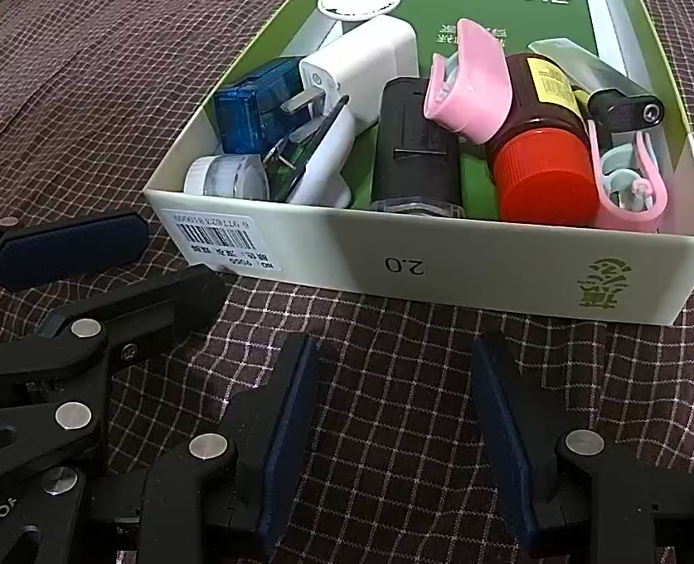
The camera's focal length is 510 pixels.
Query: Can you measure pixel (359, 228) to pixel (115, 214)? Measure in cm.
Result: 8.6cm.
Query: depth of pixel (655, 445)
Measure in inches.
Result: 4.0in.
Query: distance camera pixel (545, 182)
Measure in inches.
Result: 4.7in.
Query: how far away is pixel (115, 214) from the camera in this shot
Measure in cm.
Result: 15.2cm.
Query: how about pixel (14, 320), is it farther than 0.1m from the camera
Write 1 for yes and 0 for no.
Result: 1
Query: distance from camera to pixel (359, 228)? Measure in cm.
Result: 11.6cm.
